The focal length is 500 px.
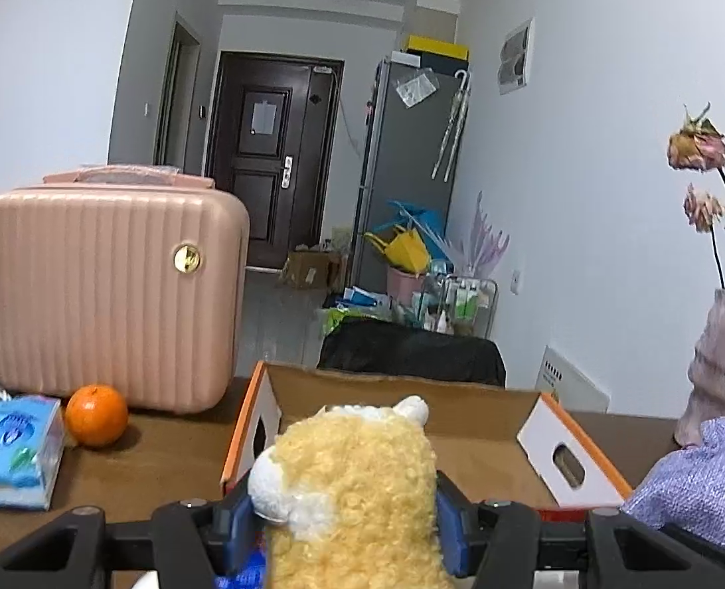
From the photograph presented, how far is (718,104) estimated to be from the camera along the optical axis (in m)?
0.853

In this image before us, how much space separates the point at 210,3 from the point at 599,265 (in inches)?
155.52

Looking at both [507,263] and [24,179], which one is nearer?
[507,263]

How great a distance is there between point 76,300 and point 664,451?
770 mm

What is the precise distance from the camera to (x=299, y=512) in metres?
0.110

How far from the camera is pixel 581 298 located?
1.433m

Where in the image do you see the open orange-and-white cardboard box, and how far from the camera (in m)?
(569, 446), 0.458 m

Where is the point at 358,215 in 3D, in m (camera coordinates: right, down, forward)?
(-0.022, -0.503, 3.139)

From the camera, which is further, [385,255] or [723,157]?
[385,255]

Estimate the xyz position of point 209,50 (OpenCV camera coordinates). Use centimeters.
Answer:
(-135.2, -225.9, 399.6)

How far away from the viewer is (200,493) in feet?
1.270

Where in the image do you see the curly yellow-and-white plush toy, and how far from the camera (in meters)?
[350, 512], 0.110 meters

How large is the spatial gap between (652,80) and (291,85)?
3894 millimetres

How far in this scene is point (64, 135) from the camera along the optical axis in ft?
7.548

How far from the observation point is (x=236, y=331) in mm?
521

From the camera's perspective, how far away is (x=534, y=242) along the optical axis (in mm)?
1824

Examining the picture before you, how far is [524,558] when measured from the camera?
0.075m

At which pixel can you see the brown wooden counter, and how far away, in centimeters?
(139, 479), 38.6 centimeters

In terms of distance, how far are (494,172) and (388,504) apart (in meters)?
2.403

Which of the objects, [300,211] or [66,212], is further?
[300,211]
